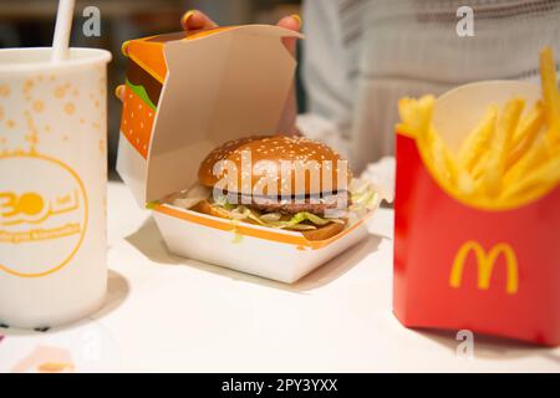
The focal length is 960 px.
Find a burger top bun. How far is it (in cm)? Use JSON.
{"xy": [274, 164], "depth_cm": 62.3}
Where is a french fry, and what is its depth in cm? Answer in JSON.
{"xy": [502, 146], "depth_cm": 50.0}
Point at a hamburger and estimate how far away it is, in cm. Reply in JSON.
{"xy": [278, 185], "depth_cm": 61.7}
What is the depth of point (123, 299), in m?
0.585
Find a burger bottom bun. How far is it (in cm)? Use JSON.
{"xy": [306, 234], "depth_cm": 61.0}
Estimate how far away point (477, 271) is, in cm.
51.6
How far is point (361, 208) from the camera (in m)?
0.667
